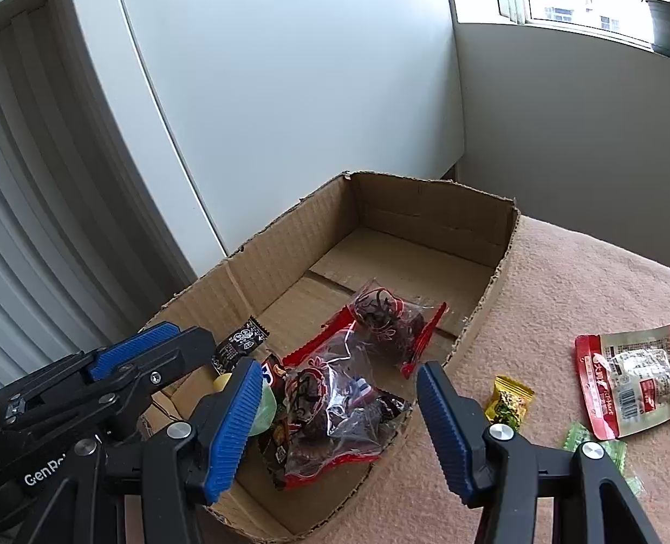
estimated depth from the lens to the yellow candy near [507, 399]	16.3 cm
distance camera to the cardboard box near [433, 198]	26.2 cm
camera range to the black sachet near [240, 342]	23.2 cm
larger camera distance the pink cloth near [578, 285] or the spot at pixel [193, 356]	The pink cloth near [578, 285]
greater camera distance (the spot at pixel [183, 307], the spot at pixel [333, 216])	The spot at pixel [333, 216]
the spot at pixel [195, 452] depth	7.1 cm
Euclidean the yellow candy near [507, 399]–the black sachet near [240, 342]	18.2 cm
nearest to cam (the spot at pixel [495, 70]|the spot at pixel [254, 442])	The spot at pixel [254, 442]
